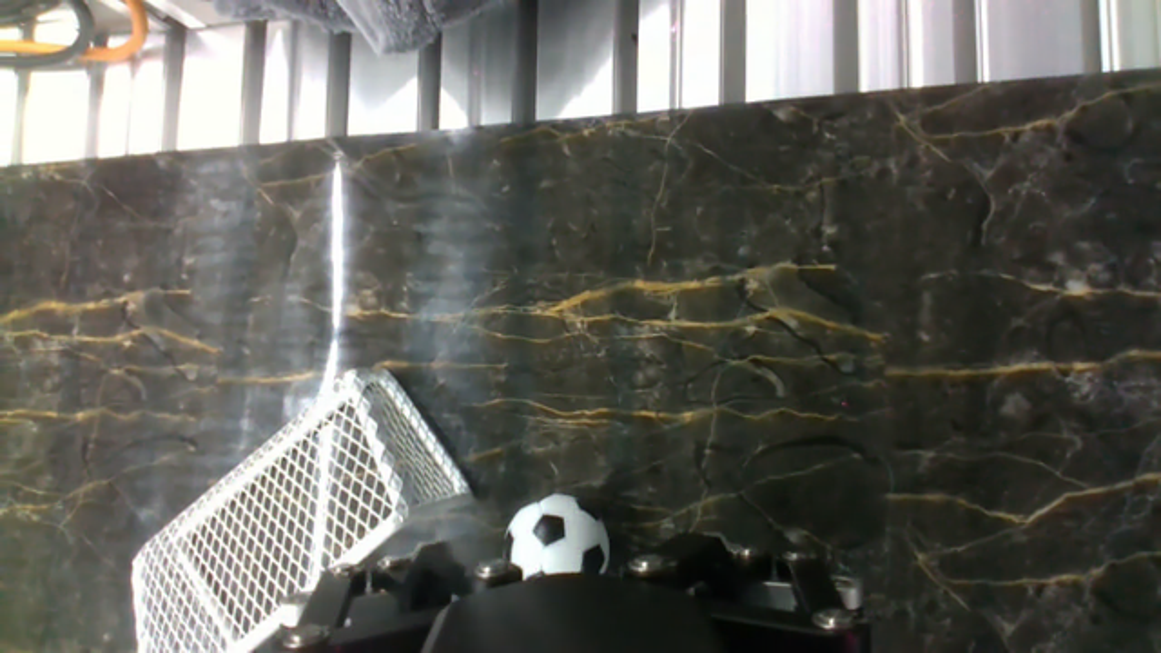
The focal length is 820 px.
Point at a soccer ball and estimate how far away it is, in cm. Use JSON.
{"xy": [557, 536], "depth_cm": 26.4}
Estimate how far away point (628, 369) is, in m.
0.30
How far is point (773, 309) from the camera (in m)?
0.29
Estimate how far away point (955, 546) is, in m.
0.27
